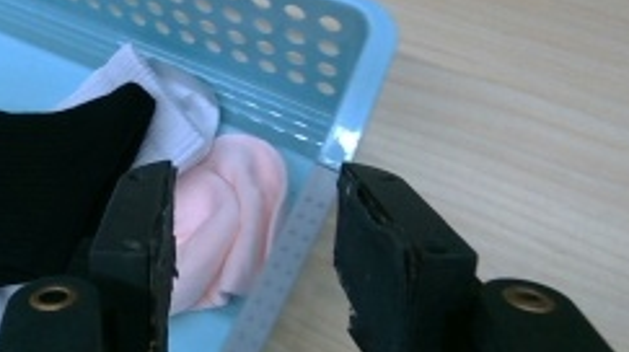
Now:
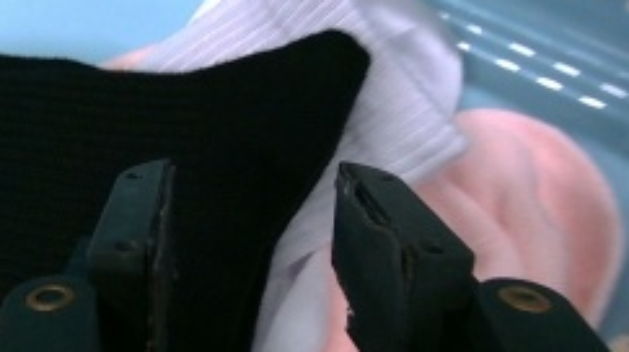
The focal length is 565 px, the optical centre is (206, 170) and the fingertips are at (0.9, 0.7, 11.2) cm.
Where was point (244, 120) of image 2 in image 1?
[91, 134]
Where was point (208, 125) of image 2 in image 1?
[71, 138]
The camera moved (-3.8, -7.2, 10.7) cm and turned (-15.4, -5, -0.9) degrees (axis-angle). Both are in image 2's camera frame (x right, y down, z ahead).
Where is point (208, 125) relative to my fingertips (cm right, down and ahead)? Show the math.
Match in image 1: (71, 138)
Lens distortion: small
Without the rotation = (71, 138) rotated by (15.4, 5, 0.9) degrees = (118, -21)
Shift in y = -21 - 125 = -146 px
Pixels from centre = -21 - 170 = -191 px
Depth = (focal length · move down - pixels from centre · move ahead) / shift = (565 · (-7.2) - (-191) · 10.7) / (-146) = (-4068 - (-2043.7)) / (-146) = -2024.3 / (-146) = 13.9 cm
Right of the camera = (x - centre x) · depth / focal length = (208 - 206) · 13.9 / 565 = 0.0 cm
Down from the camera = (y - centre y) · depth / focal length = (125 - 170) · 13.9 / 565 = -1.1 cm
From the fingertips = (right, down, depth) - fingertips = (0.0, -1.1, 13.9) - (0.9, 0.7, 11.2) = (-0.9, -1.8, 2.7) cm
Would the fingertips close on that exact spot? no
